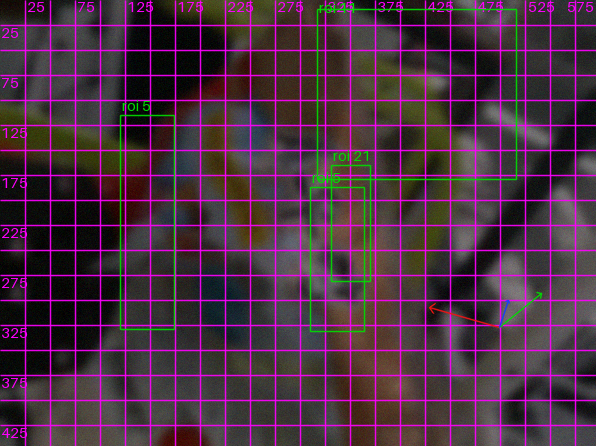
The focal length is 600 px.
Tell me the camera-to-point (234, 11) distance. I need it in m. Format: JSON {"value_m": 0.215}
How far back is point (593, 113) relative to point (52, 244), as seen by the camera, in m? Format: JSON {"value_m": 1.489}
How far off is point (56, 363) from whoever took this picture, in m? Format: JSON {"value_m": 0.145}
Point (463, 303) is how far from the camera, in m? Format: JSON {"value_m": 2.117}
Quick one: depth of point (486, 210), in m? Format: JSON {"value_m": 3.071}
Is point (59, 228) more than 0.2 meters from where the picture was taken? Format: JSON {"value": false}
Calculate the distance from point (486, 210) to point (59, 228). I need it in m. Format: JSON {"value_m": 3.100}
